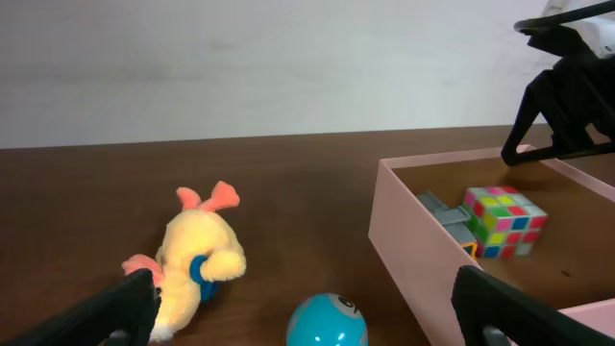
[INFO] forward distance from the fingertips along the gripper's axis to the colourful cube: 19.0 centimeters
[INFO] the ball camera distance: 20.7 centimeters
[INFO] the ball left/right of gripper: right
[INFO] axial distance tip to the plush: 13.7 centimeters
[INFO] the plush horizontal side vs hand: left
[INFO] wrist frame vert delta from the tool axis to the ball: 10.8 centimeters down
